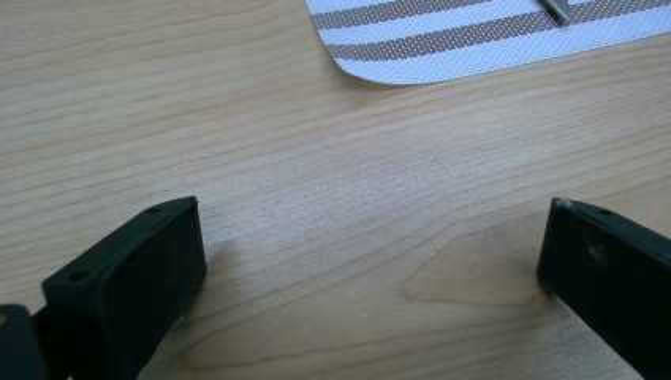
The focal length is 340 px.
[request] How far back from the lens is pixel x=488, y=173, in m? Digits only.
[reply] 0.111
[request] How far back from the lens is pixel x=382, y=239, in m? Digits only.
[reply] 0.102
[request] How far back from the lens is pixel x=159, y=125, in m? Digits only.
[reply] 0.120
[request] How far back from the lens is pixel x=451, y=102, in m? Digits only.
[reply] 0.124
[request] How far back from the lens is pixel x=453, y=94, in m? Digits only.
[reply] 0.125
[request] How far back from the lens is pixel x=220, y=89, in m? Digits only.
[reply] 0.127
